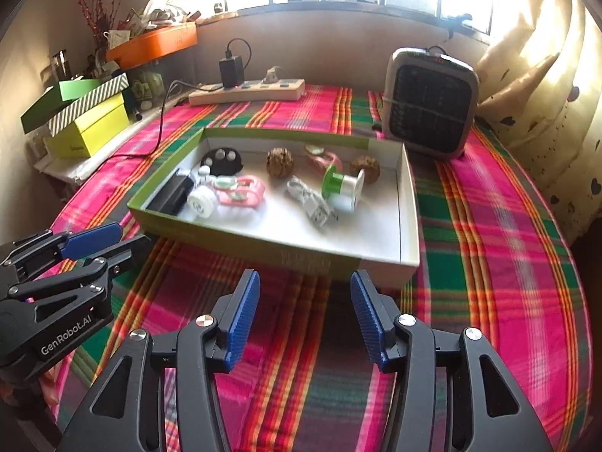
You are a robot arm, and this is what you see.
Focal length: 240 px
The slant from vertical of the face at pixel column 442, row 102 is 6°.
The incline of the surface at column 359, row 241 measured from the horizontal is 2°.
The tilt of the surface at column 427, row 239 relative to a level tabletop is 0°.
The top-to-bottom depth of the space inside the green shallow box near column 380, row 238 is 0.036 m.
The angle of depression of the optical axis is 50°.
